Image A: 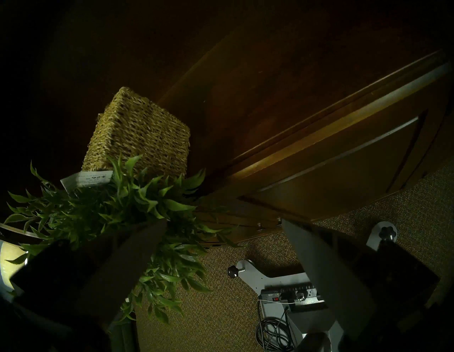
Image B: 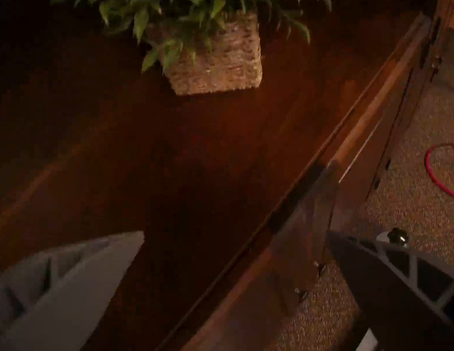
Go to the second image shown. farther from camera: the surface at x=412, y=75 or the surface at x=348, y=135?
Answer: The surface at x=412, y=75 is further away.
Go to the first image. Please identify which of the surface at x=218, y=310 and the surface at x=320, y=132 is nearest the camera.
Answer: Should be the surface at x=320, y=132.
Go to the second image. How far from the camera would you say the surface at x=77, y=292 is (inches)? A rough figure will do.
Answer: 3 inches from the camera.
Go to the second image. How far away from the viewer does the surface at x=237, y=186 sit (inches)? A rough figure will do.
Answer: Close to 12 inches.
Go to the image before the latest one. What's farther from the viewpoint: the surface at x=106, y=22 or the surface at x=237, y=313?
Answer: The surface at x=237, y=313.
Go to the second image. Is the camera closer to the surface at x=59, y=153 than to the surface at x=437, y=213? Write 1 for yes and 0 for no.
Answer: 1
